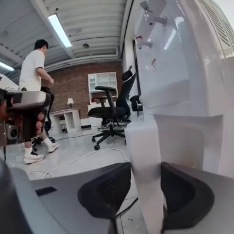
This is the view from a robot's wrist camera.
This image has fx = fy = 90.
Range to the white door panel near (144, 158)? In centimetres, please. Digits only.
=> 8.8
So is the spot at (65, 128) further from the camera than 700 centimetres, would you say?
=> No.
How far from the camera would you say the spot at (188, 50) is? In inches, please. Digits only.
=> 3.2
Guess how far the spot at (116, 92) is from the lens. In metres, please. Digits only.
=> 3.266
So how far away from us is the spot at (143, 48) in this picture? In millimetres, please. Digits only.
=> 296
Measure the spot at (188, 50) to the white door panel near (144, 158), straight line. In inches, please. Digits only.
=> 6.3
